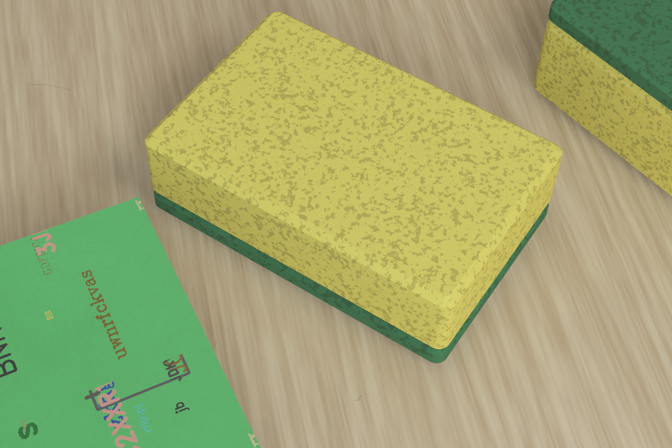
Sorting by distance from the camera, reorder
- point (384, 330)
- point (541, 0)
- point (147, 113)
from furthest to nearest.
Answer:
point (541, 0) > point (147, 113) > point (384, 330)

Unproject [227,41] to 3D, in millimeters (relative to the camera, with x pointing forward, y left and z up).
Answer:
(370, 34, 57)

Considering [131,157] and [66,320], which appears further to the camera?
[131,157]

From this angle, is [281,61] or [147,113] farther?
[147,113]

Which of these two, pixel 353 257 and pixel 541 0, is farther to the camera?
pixel 541 0

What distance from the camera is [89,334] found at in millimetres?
280

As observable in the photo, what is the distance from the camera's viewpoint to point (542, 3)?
383 mm

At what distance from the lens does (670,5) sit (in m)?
0.332

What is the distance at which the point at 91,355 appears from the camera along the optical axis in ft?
0.906

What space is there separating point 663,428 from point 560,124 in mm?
100

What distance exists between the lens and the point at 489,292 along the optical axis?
31.1 centimetres

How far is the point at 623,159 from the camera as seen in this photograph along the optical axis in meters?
0.344

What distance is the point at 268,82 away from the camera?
0.320 meters

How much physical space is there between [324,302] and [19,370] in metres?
0.081

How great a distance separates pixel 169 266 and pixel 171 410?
4.0cm

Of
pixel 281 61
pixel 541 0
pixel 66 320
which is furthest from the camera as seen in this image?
pixel 541 0

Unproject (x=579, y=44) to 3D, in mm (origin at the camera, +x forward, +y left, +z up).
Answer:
(332, -68, 50)

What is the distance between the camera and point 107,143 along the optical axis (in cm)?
34.4

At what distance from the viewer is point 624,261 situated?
0.322m

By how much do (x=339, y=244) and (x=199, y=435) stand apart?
5.8 cm

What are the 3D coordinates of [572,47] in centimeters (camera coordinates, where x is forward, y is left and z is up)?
(33.3, -6.7, 4.9)

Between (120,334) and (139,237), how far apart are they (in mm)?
28

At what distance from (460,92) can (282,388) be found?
0.113 meters
